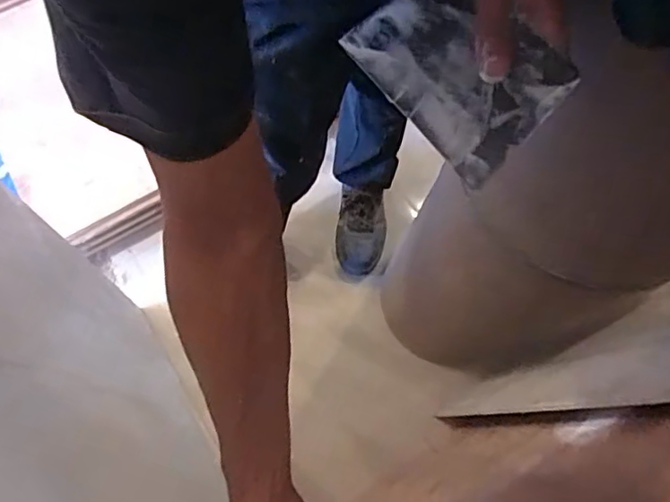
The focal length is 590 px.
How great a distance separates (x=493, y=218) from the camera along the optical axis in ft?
2.07

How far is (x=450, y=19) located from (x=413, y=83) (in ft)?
0.16

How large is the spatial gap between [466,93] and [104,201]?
90.9 centimetres

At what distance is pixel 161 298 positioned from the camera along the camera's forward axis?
1.23 metres

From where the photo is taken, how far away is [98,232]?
45.00 inches

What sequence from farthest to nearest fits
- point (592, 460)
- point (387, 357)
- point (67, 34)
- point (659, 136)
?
1. point (387, 357)
2. point (592, 460)
3. point (659, 136)
4. point (67, 34)

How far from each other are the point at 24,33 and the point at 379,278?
0.99 m

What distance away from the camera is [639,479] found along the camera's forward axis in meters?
0.45

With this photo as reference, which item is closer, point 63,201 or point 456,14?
point 456,14

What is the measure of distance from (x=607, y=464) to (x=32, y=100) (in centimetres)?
123.3

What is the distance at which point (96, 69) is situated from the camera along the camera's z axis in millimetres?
318

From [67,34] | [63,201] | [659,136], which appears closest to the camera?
[67,34]

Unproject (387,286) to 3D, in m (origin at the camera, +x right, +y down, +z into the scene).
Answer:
(0.104, 0.071, 1.230)

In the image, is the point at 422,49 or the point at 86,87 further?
the point at 422,49

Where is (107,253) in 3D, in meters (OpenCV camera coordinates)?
(-0.484, 0.005, 1.218)

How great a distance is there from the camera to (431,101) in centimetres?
39.1

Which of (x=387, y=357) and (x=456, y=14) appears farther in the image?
(x=387, y=357)

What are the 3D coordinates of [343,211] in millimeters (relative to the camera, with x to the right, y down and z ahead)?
(16, -85, 1244)

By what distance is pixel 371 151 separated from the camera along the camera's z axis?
112.3 centimetres

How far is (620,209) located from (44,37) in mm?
1272

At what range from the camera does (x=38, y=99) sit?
121.8 cm

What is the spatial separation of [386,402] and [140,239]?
71.4 cm

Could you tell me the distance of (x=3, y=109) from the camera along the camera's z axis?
3.903 feet
